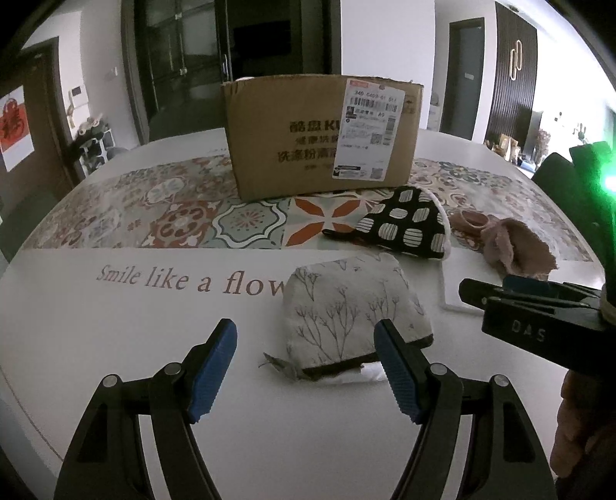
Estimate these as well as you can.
Distance of the grey twig-print pouch at pixel (352, 312) relative to the table at pixel (116, 346) in m?

0.204 m

Is the spot at pixel (236, 246) nearer the camera than the spot at pixel (412, 275), or is it the reverse?

the spot at pixel (412, 275)

How far is the grey twig-print pouch at pixel (352, 312) from me, looking through this camera in m?

0.155 m

Find the distance between the table at pixel (116, 346) and the camera. Report lengths in m.

0.150 m

Range to the spot at pixel (457, 357) in m?

0.141 m

